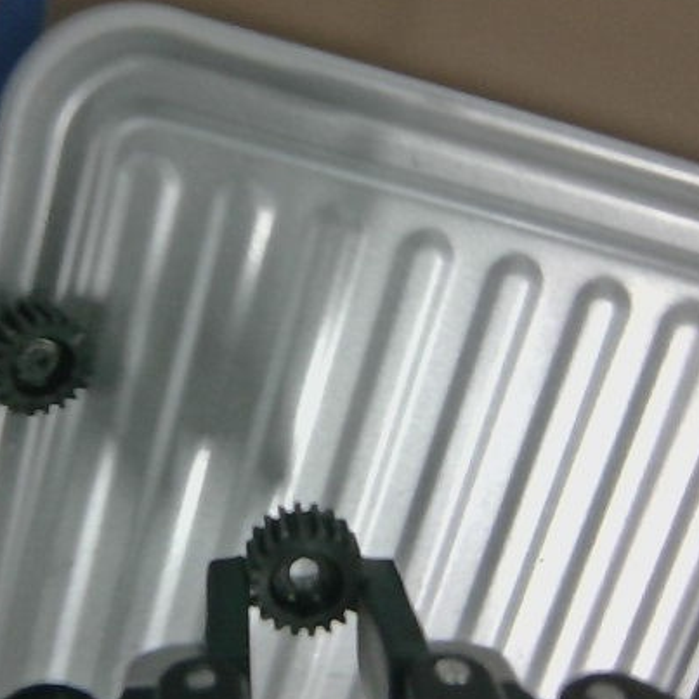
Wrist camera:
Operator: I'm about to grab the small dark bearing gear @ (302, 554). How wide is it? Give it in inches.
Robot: My estimate is 0.8 in.
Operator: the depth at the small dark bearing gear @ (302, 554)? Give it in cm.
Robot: The small dark bearing gear @ (302, 554) sits about 14.7 cm away.
